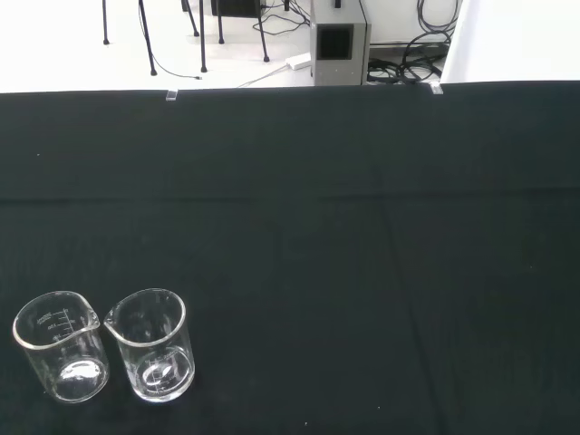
Is it the case that the grey box at 337,42 is closer to the camera than the spot at pixel 54,269?
Answer: No
distance the spot at pixel 139,39 and the grey box at 337,42
Use meters. Round it. Number only.
Answer: 1.2
Q: distance between the spot at pixel 472,299 and the spot at pixel 54,269, in meters? Round it. Number only.
Answer: 0.5
From the camera's point of view, is the spot at pixel 5,43 or the spot at pixel 472,299 farther away?
Answer: spot at pixel 5,43
Need to know how much deeper the spot at pixel 348,82 is than the spot at pixel 263,397. Use meters. Round it. Number only.
Answer: 1.7
Distance, the spot at pixel 5,43 to the spot at pixel 263,397, in meters? Round it. Number only.
Answer: 2.8
